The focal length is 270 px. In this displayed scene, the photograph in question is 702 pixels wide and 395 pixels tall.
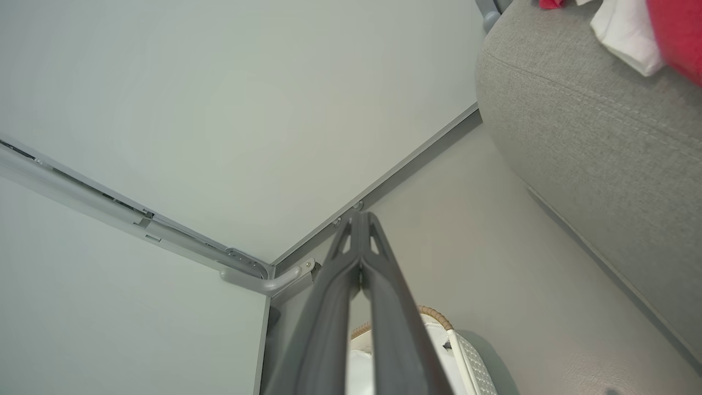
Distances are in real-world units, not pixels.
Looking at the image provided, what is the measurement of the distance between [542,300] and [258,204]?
0.705 m

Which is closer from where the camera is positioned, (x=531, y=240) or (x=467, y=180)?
(x=531, y=240)

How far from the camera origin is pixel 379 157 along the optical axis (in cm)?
73.8

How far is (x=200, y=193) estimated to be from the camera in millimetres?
748

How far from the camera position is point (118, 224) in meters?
0.641

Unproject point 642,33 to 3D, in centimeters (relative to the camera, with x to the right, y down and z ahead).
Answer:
(18.6, -10.4, 15.8)

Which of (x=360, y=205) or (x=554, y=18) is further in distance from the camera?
(x=360, y=205)

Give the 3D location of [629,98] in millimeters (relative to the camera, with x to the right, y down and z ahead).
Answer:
(193, -68, 176)

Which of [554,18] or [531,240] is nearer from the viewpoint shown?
[554,18]

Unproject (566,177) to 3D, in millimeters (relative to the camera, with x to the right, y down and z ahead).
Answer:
(206, -19, 250)

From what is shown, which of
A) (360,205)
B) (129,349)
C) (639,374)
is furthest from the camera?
(360,205)

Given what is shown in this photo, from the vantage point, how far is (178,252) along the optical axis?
717 mm

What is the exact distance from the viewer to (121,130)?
608 millimetres

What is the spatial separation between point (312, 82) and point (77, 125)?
547 mm

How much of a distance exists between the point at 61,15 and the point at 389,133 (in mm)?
701

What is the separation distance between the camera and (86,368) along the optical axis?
1.500ft

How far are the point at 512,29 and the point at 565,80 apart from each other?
11.5cm

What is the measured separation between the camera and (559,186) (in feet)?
0.915

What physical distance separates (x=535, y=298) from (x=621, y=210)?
0.956 ft

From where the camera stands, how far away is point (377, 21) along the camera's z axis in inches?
21.24

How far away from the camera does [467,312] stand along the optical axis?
1.617ft

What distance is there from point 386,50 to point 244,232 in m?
0.664

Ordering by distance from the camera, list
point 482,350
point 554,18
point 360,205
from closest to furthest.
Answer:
point 554,18, point 482,350, point 360,205
